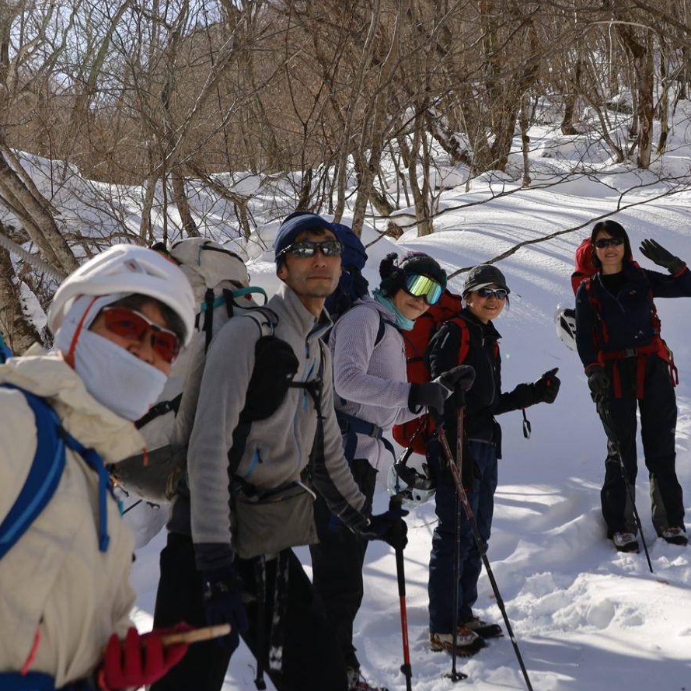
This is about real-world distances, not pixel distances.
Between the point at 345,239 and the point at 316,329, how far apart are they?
82 centimetres

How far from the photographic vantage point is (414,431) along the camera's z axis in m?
3.98

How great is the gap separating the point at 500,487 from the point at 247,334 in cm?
405

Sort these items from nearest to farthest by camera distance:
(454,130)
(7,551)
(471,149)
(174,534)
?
(7,551), (174,534), (471,149), (454,130)

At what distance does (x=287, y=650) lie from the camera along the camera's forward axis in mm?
2330

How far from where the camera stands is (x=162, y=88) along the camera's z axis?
6.05 metres

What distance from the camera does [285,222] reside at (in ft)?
9.65

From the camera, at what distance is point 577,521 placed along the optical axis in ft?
16.8

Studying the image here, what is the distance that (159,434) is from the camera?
250 cm

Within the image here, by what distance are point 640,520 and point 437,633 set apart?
192 cm

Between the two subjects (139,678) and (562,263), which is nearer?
(139,678)

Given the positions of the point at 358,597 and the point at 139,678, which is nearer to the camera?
the point at 139,678

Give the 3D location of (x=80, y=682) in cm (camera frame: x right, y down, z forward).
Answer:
(-50, 63, 146)

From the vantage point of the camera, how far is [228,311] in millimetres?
2572

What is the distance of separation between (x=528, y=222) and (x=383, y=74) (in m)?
6.36

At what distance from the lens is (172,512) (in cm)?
240

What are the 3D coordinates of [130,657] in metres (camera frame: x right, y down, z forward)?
(-0.41, 0.60, 1.49)

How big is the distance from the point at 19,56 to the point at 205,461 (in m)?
6.99

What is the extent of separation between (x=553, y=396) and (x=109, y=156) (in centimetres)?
456

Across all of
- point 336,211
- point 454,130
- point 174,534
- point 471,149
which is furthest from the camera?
point 454,130

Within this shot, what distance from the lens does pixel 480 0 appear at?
764cm

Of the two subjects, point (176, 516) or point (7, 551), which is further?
point (176, 516)

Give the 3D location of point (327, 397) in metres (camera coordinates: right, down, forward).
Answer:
(-0.06, 0.18, 2.71)
